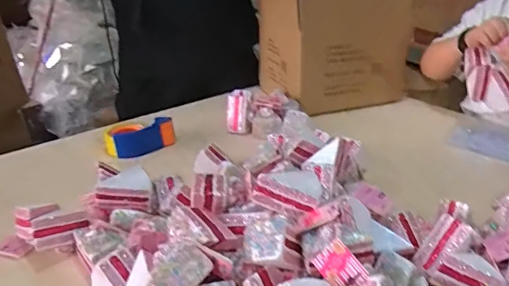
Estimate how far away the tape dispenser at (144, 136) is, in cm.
104.1
